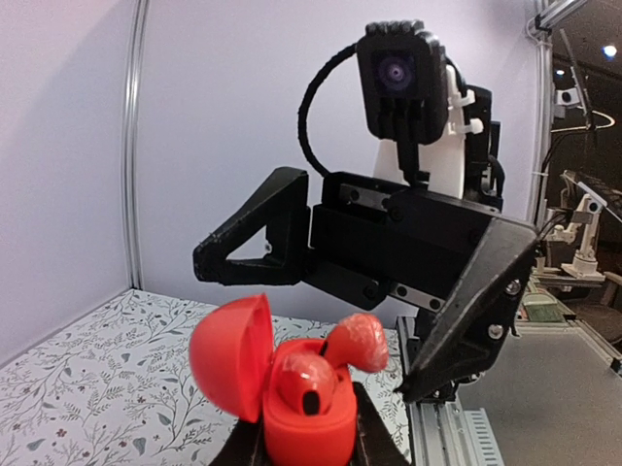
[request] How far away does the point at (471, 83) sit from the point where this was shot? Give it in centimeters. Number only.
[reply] 62.6
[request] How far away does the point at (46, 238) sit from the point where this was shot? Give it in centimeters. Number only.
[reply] 55.3
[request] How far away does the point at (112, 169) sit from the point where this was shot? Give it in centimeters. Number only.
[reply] 75.2
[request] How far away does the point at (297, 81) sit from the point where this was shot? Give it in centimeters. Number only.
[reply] 69.6
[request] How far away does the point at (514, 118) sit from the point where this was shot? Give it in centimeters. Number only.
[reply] 62.3
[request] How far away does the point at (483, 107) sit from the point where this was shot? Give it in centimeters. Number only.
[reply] 18.8
